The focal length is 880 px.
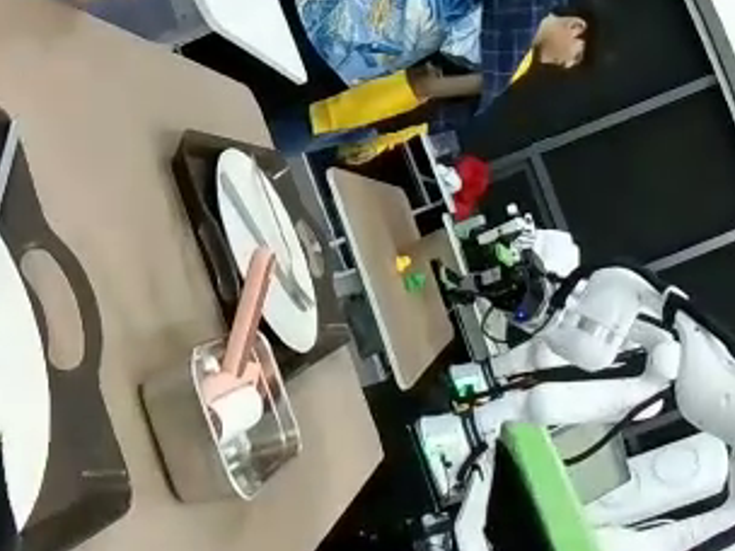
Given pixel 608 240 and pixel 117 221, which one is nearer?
pixel 117 221

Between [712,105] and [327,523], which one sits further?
[712,105]

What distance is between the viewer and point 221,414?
0.698m

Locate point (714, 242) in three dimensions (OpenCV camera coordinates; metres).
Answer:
(1.884, -0.148, 4.515)

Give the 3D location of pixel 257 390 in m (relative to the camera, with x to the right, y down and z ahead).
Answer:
(-0.097, 0.104, 0.782)

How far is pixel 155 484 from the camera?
637 mm

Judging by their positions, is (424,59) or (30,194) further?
(424,59)

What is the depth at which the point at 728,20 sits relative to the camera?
4220 mm

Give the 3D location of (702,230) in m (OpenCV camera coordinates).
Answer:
(1.818, -0.214, 4.528)

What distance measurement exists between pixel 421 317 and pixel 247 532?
1.911 meters

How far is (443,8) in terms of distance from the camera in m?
1.921

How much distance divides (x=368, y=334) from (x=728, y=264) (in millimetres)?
3058

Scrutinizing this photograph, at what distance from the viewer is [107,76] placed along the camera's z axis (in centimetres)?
80.5

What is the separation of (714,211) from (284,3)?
3253mm

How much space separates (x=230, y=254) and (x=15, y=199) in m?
0.344

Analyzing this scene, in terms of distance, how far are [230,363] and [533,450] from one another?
59.2 cm

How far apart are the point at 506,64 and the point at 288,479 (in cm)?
125.3

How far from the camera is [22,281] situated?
552 mm

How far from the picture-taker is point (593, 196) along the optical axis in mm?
4627

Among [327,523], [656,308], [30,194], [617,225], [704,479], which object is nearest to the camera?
[30,194]

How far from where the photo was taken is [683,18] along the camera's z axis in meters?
4.383

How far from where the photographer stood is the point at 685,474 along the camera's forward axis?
4.337 meters

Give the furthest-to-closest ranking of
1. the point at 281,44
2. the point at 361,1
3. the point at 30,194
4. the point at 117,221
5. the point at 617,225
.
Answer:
1. the point at 617,225
2. the point at 361,1
3. the point at 281,44
4. the point at 117,221
5. the point at 30,194
